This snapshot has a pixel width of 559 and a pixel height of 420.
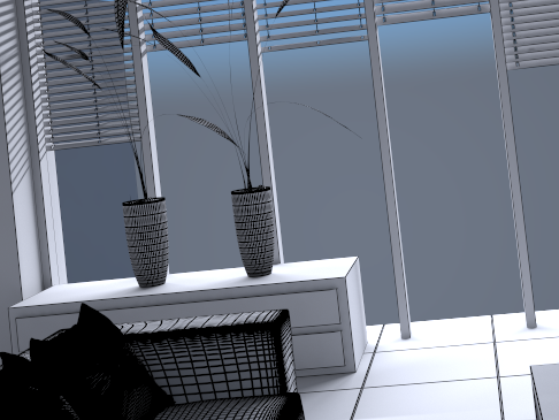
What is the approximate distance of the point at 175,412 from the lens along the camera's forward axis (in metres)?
3.60

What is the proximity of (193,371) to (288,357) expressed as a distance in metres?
0.34

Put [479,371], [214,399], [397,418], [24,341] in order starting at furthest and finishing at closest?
[24,341] → [479,371] → [397,418] → [214,399]

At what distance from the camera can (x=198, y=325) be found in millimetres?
3706

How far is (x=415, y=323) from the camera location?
5740mm

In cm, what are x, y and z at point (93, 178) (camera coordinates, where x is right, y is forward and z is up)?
(-305, 1713, 54)

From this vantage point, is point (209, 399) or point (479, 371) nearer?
point (209, 399)

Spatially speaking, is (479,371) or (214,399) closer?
(214,399)

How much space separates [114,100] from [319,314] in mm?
1755

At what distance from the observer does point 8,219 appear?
216 inches

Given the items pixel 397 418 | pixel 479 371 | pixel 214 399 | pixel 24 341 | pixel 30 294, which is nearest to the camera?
pixel 214 399

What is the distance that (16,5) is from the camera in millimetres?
5621

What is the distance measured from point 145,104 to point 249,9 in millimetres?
764

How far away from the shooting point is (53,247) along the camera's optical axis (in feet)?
19.1

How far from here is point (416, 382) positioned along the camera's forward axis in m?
4.63

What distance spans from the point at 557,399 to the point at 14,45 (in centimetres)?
377

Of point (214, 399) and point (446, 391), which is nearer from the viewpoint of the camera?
point (214, 399)

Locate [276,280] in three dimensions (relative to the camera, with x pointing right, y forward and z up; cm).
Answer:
(-1, 502, -33)

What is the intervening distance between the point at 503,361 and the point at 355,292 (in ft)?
2.72

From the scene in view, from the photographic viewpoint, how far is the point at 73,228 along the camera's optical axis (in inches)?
649

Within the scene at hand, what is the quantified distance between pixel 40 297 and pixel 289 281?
52.7 inches

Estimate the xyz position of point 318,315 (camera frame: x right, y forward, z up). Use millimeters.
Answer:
(186, 4898, -490)

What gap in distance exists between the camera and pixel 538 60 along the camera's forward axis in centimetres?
527
